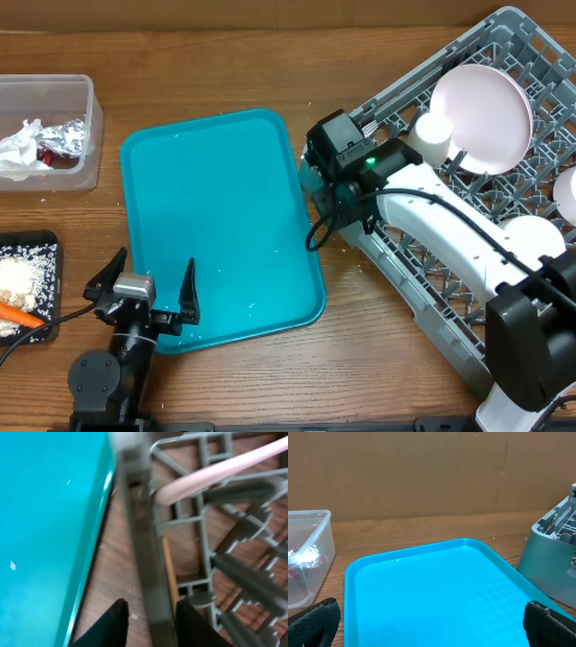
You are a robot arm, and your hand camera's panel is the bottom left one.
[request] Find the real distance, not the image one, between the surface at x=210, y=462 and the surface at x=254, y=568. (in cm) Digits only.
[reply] 10.4
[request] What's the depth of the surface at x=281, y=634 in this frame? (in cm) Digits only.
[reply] 18.4
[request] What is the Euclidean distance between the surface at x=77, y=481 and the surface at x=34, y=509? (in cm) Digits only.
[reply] 4.3
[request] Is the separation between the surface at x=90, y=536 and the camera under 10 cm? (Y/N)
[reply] N.
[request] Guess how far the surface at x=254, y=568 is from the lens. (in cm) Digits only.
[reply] 17.6
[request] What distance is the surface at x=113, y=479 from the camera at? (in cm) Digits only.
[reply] 16.3
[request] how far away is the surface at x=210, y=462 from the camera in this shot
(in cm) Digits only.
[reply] 16.1
